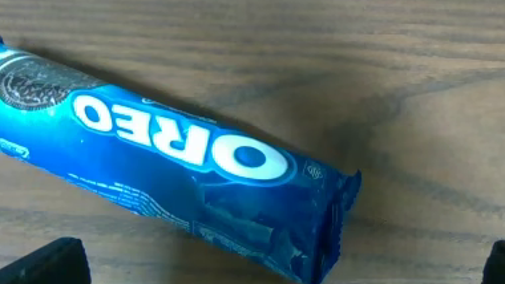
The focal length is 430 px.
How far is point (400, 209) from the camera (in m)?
0.193
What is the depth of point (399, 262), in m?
0.186
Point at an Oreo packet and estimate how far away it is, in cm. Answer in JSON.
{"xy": [174, 165], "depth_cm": 16.1}
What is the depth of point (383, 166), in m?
0.200
